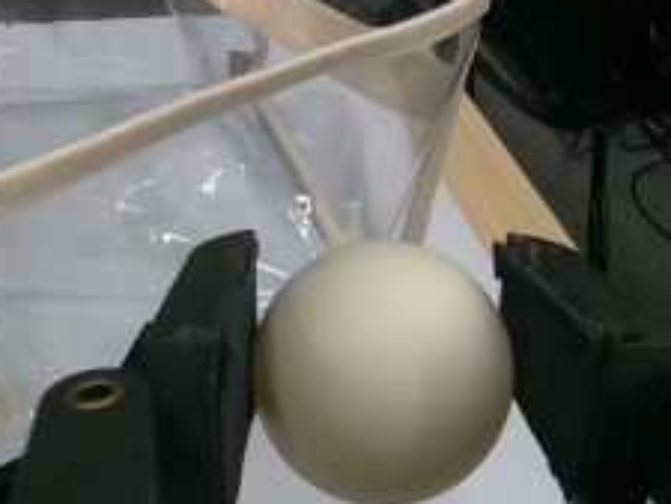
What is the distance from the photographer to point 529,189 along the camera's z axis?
0.50 meters

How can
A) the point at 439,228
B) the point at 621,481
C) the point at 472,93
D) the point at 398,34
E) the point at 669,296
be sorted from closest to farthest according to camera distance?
the point at 621,481
the point at 398,34
the point at 439,228
the point at 669,296
the point at 472,93

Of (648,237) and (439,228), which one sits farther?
(648,237)

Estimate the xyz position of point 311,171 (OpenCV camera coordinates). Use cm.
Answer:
(-1.5, -5.1, 41.4)

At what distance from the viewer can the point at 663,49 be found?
1583 mm

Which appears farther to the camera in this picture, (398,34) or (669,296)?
(669,296)

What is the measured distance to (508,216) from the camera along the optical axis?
1.556 feet

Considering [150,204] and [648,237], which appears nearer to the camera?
[150,204]

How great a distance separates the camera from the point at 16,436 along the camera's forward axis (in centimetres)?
27.7

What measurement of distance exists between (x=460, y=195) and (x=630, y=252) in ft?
3.57

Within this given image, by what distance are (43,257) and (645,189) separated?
1.51 metres

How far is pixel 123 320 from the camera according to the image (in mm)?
322

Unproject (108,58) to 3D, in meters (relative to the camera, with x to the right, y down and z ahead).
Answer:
(-0.147, -0.126, 0.417)

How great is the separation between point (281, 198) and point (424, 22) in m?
0.22

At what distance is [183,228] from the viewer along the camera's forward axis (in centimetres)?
36.4

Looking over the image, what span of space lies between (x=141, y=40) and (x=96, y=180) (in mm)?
125

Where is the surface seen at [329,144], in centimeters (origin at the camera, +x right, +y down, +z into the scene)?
(-0.4, -7.1, 43.2)

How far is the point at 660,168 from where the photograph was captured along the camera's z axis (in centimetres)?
160.4

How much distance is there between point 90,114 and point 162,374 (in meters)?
0.36

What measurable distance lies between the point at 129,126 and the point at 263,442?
7.99 inches

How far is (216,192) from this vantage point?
0.38 m

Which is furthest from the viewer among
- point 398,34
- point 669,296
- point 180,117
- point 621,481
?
point 669,296

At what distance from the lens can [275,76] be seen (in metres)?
0.17
